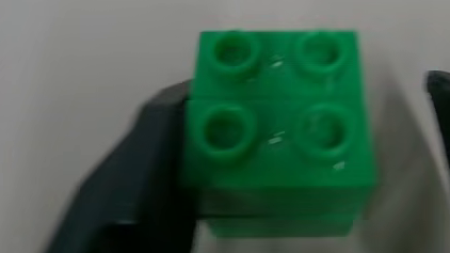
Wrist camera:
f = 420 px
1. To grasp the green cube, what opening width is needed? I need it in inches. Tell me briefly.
About 1.3 inches across.
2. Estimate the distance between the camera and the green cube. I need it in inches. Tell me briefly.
Depth: 2.9 inches.
